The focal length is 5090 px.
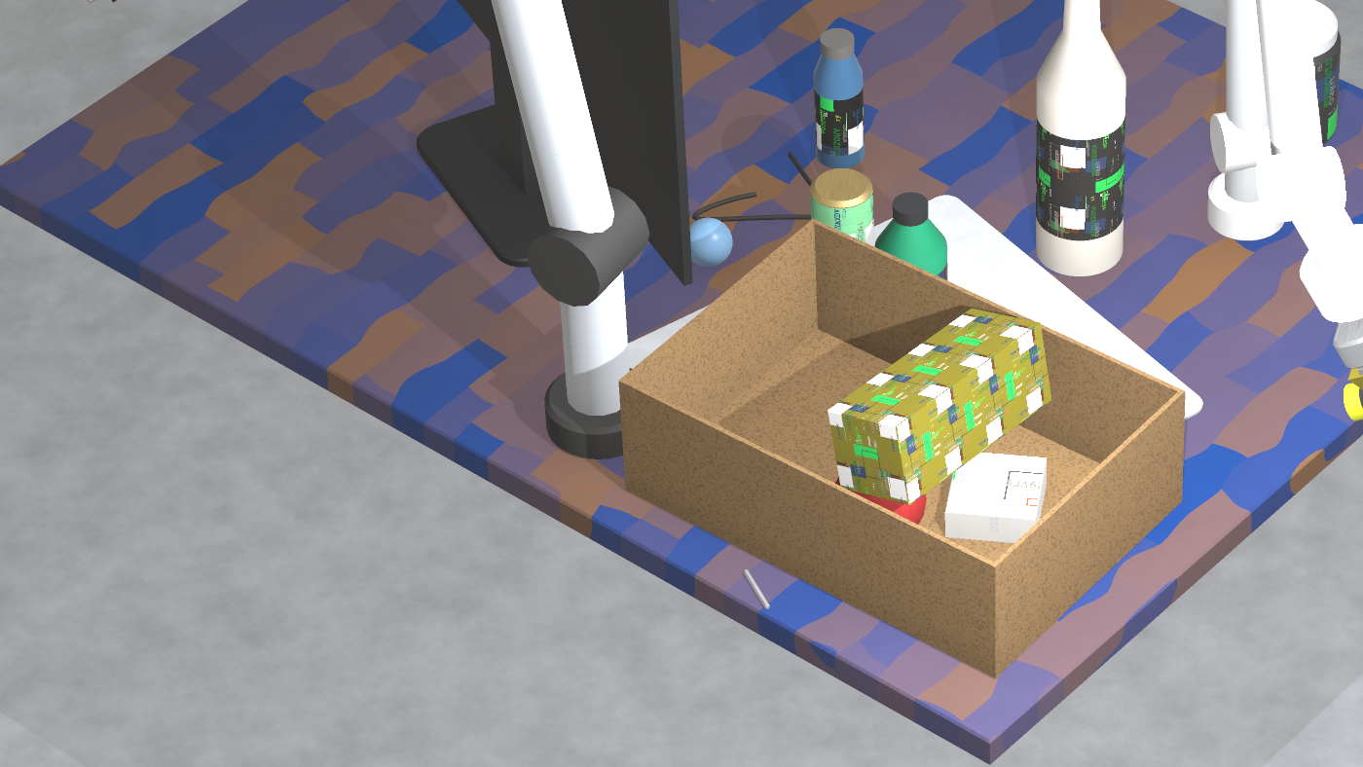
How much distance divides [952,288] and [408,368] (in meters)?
0.485

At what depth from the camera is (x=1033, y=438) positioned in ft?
13.954

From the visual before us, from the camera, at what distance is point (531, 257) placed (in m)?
4.156

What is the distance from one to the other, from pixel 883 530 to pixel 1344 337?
399 millimetres

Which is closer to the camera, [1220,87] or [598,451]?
[598,451]

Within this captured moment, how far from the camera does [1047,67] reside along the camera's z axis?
431.2cm

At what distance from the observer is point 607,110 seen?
14.185ft

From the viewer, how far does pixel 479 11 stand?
4559mm

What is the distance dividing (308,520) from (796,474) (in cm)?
161.9

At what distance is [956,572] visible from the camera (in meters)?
3.999

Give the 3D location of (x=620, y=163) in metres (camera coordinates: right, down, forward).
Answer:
(-0.052, -0.188, 4.336)

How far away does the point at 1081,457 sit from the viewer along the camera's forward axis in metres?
4.232

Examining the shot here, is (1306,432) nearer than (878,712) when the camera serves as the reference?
Yes

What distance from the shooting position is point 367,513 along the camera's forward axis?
560.6 centimetres

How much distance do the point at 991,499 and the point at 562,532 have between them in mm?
1467

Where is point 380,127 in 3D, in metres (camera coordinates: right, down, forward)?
(-0.274, -0.233, 4.624)

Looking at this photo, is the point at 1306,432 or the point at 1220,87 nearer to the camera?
the point at 1306,432
